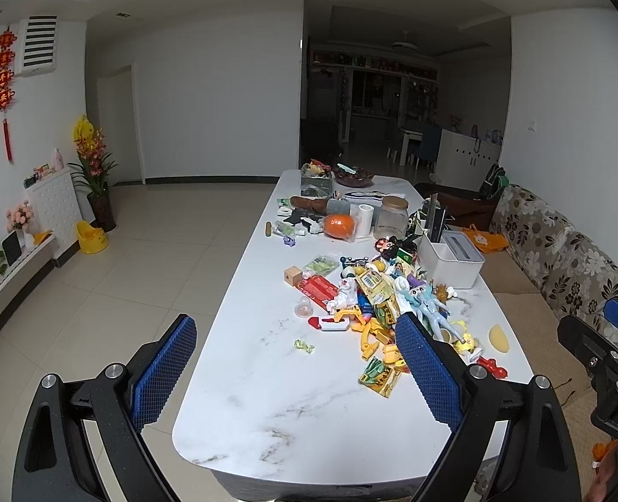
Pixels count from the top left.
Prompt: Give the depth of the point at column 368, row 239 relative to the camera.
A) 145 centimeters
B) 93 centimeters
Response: B

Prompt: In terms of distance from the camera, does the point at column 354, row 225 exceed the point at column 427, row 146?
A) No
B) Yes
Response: A

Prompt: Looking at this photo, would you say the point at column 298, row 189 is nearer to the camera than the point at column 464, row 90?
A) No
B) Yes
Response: B

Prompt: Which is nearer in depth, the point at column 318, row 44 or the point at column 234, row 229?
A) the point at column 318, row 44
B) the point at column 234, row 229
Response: B

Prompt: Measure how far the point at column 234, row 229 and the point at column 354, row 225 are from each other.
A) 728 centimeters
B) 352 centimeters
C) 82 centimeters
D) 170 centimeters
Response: D

